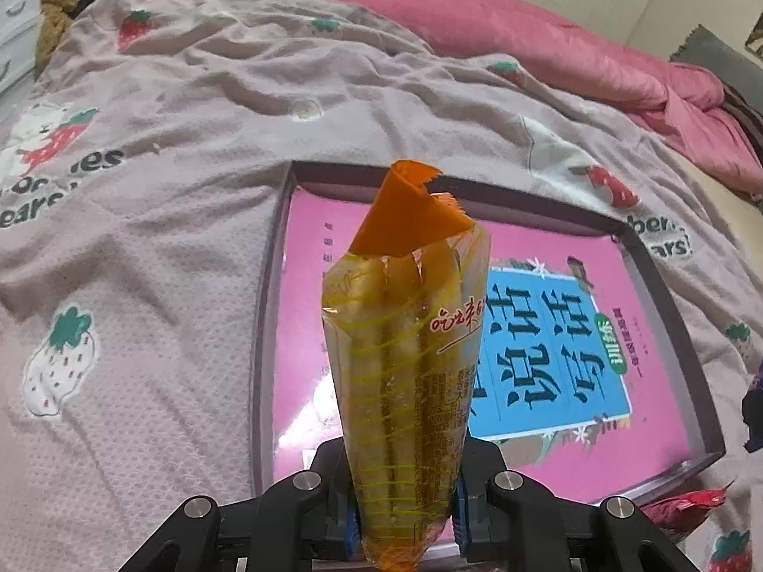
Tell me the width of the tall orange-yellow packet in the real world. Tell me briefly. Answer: Just about 2.6 cm.
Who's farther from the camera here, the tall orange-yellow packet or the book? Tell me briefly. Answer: Looks like the book.
